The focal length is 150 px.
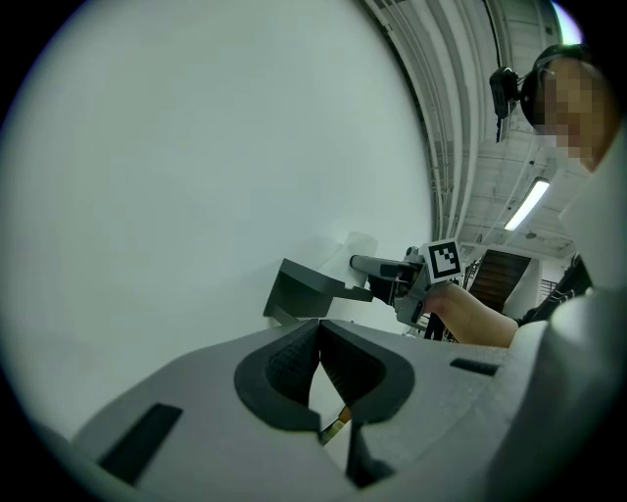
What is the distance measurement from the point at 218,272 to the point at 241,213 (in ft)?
0.255

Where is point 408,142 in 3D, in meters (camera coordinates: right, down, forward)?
(0.523, -0.603, 0.646)

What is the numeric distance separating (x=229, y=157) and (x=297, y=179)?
10.3 centimetres

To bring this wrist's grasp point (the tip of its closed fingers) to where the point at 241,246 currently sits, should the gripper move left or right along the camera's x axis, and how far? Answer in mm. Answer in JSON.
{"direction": "left", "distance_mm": 102}

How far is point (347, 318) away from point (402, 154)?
74.8 cm

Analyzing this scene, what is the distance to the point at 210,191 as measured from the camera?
0.139 meters

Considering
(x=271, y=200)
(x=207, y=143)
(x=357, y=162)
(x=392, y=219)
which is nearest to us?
(x=207, y=143)

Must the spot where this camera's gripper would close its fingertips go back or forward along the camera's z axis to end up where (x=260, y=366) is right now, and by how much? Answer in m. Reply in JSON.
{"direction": "back", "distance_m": 0.055}

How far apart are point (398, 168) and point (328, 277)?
63.4 centimetres

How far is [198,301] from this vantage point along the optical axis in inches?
5.78

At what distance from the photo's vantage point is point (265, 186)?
18.6 centimetres

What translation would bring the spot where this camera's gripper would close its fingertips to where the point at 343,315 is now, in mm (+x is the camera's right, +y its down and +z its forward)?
(72, 134, 287)

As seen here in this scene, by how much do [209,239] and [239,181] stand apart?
0.078 m

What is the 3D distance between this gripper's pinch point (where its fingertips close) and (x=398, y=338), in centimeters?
5.7

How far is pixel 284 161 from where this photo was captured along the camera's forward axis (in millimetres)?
196

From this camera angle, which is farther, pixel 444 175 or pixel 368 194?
pixel 444 175

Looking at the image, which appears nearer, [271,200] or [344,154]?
[271,200]

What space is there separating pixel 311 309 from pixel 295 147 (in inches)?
11.68

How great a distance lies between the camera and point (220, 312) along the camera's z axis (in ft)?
0.551

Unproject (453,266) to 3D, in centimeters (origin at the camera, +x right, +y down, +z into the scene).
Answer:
(21.4, 2.6, 18.0)

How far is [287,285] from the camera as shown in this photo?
9.36 inches

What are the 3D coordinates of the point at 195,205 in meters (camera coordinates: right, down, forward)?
(-0.130, -0.048, 0.132)

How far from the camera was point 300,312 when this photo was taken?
10.67 inches

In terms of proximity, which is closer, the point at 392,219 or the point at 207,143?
the point at 207,143

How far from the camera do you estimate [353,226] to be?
0.349 meters

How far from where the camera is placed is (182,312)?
13.3 cm

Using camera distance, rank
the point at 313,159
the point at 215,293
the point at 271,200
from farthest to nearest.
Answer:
the point at 313,159, the point at 271,200, the point at 215,293
